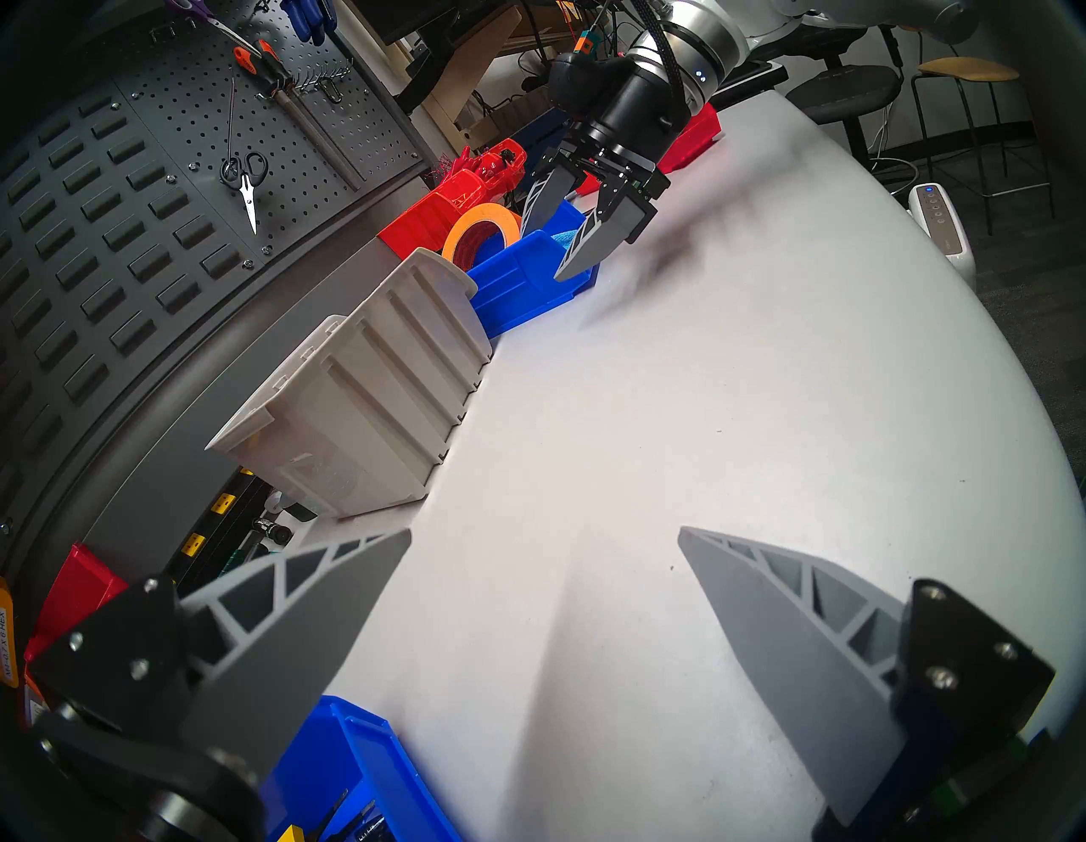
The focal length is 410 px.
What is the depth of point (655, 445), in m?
0.210
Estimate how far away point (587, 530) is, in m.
0.198
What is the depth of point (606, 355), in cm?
29.8
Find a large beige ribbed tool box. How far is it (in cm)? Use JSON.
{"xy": [348, 425], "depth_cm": 26.2}
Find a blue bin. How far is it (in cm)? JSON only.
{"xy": [386, 776], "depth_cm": 12.9}
